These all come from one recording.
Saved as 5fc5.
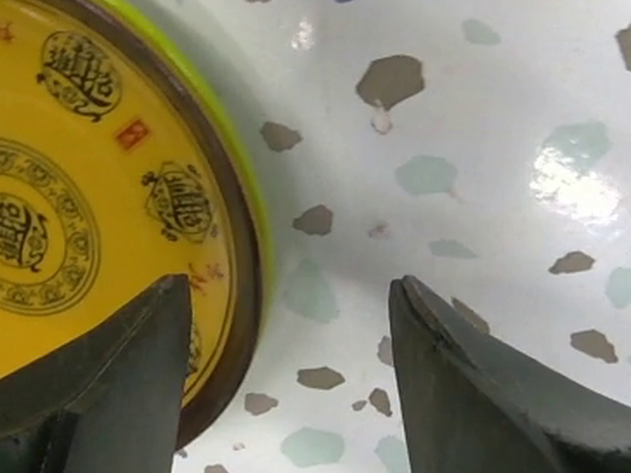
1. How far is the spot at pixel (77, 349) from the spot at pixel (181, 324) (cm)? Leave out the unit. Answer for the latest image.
4.0
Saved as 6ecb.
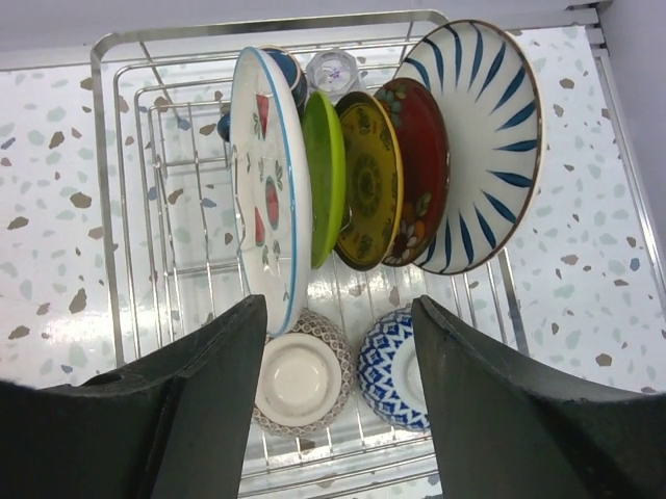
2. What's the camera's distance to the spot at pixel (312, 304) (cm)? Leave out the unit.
42.0
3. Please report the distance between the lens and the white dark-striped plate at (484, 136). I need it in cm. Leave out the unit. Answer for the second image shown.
30.9
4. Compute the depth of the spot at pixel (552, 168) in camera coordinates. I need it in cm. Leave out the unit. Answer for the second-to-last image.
16.1
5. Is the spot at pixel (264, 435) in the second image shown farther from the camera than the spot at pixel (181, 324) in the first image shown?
yes
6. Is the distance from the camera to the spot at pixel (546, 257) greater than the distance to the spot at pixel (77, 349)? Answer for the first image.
yes
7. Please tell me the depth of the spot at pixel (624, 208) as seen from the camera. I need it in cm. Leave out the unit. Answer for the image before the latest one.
16.2
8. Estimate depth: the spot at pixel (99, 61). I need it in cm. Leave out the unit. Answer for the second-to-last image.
15.8
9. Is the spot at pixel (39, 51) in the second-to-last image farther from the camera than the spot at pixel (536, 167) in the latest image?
no
